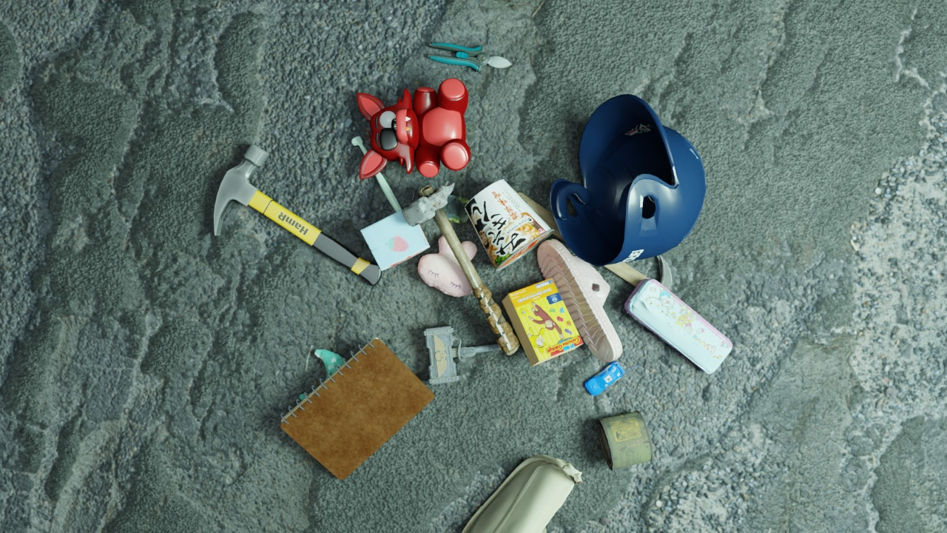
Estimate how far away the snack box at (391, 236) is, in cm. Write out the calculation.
Edges: (371, 252), (421, 226)
True size ≈ 9.7 cm
Size in the image = √((421 − 371)² + (252 − 226)²) = 56 px
Focal length ≈ 680 px
Distance from the camera = focal length × true size ÷ size in the image = 680 × 9.7 ÷ 56 = 117.8 cm
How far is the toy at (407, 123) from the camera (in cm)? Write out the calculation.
Edges: (357, 102), (468, 102)
True size ≈ 19.0 cm
Size in the image = 468 − 357 = 111 px
Distance from the camera = focal length × true size ÷ size in the image = 680 × 19.0 ÷ 111 = 116.4 cm
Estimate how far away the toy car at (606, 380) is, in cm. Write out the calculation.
Edges: (587, 391), (621, 366)
True size ≈ 7.6 cm
Size in the image = √((621 − 587)² + (391 − 366)²) = 42 px
Distance from the camera = focal length × true size ÷ size in the image = 680 × 7.6 ÷ 42 = 123.0 cm
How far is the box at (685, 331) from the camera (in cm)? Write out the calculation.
Edges: (633, 289), (724, 361)
True size ≈ 20.4 cm
Size in the image = √((724 − 633)² + (361 − 289)²) = 116 px
Distance from the camera = focal length × true size ÷ size in the image = 680 × 20.4 ÷ 116 = 119.6 cm
